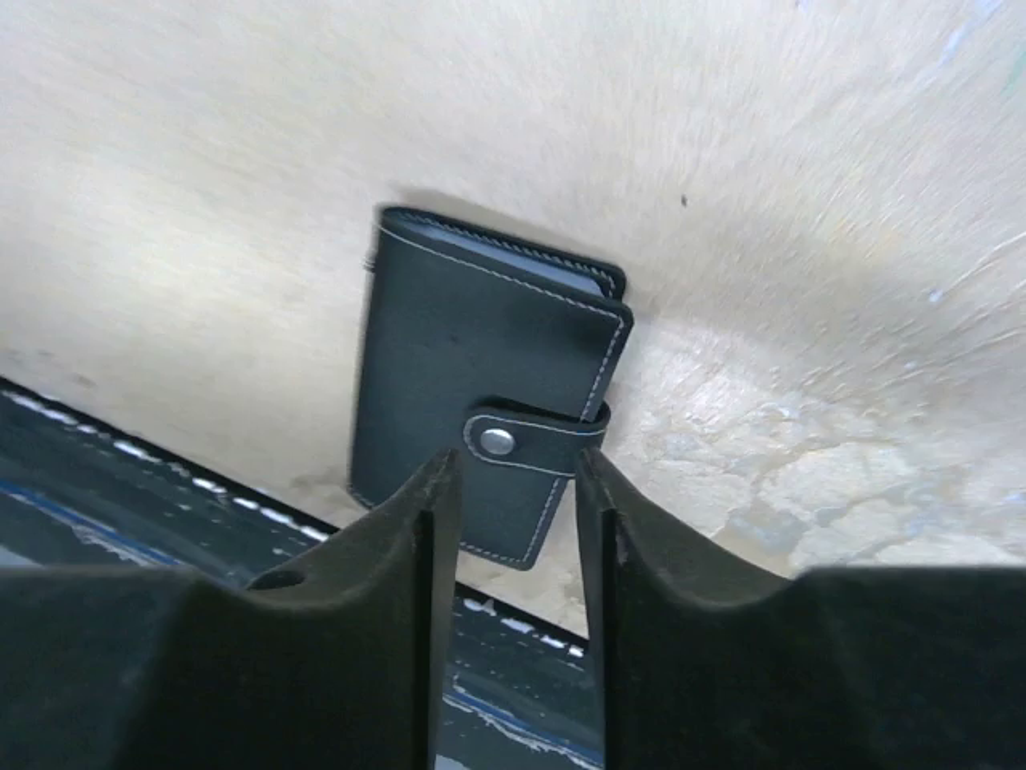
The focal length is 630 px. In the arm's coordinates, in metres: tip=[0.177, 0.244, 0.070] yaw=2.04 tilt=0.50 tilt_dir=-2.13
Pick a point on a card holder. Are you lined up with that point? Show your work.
Card holder: at (497, 332)
Going straight down, the gripper lands at: (556, 389)
Error right in the picture ~ -0.018 m
Error up in the picture ~ 0.016 m
Picture right, in the arm's axes = (cos(yaw), sin(yaw)) = (cos(2.04), sin(2.04)) = (-0.452, 0.892)
Picture up, in the arm's axes = (-sin(yaw), cos(yaw)) = (-0.892, -0.452)
Move = error right * picture right + error up * picture up = -0.018 * (-0.452, 0.892) + 0.016 * (-0.892, -0.452) = (-0.006, -0.023) m
Goal = tip + move = (0.177, 0.244) + (-0.006, -0.023) = (0.171, 0.221) m
Length of the move = sqrt((-0.006)**2 + (-0.023)**2) = 0.024 m
Lined up (within 0.02 m)? 0.024 >= 0.02, so no
